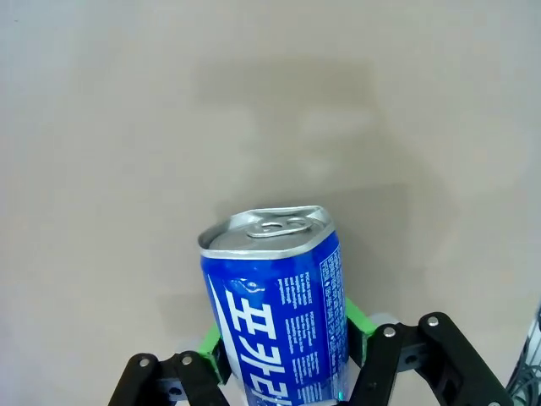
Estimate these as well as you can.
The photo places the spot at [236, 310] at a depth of 0.095 m.
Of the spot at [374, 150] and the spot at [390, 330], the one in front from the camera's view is the spot at [390, 330].
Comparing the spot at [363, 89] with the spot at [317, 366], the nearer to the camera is the spot at [317, 366].
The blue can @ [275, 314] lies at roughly 0.092 m from the camera.
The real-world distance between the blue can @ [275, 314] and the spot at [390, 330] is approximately 0.042 m.
